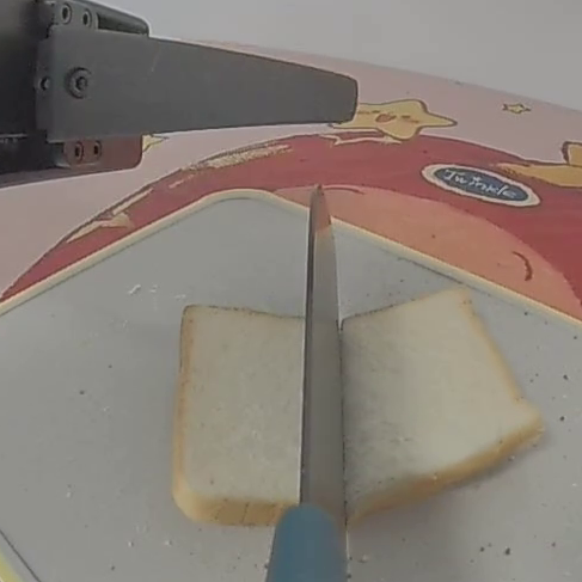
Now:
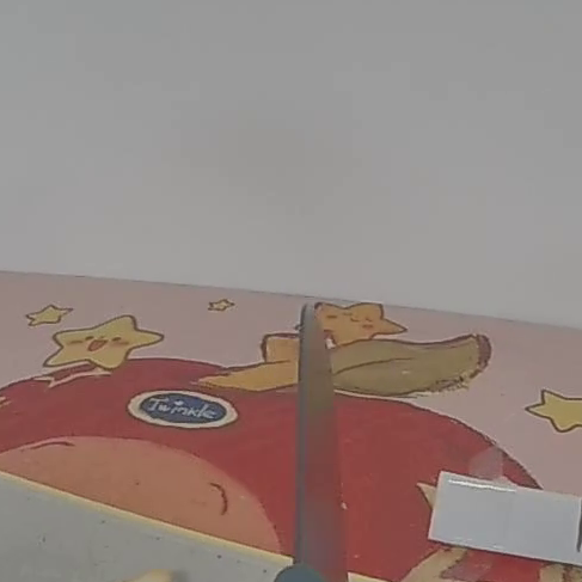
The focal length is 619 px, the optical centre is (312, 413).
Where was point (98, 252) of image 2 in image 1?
[388, 39]
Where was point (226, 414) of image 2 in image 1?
[528, 197]
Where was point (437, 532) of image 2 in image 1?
out of view
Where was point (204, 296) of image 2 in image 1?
[499, 98]
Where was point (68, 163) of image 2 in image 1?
out of view
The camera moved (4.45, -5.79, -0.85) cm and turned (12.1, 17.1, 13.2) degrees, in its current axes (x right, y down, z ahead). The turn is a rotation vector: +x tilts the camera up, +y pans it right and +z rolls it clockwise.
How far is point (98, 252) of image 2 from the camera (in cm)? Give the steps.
Same point in image 1: (388, 39)
Lens distortion: too large to triangulate
Depth: about 52.9 cm
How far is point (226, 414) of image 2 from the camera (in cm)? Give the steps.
Same point in image 1: (528, 197)
Lens distortion: too large to triangulate
Depth: about 35.0 cm
